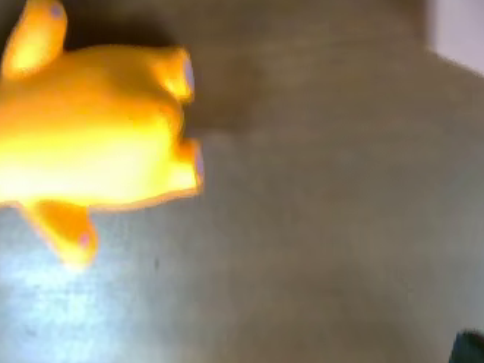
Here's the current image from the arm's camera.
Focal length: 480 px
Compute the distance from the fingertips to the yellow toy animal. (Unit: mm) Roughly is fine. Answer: 119
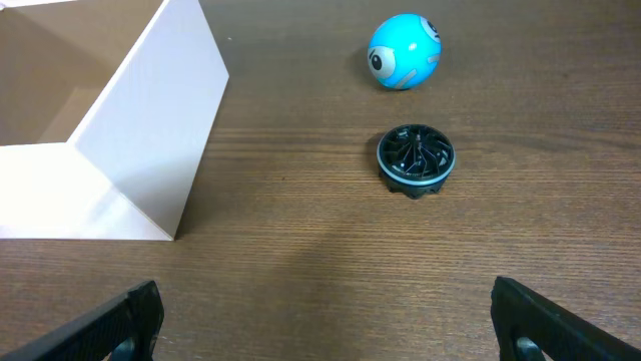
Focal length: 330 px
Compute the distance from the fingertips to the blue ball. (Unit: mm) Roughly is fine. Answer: 220
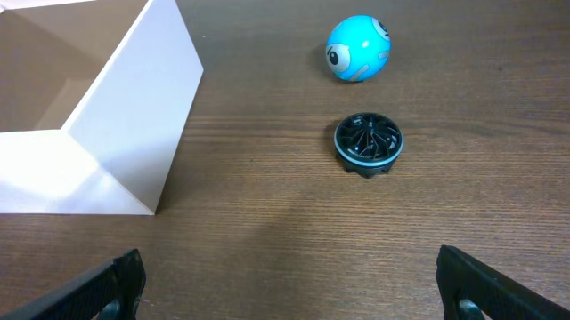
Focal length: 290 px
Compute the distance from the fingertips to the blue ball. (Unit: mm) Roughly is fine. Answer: 223
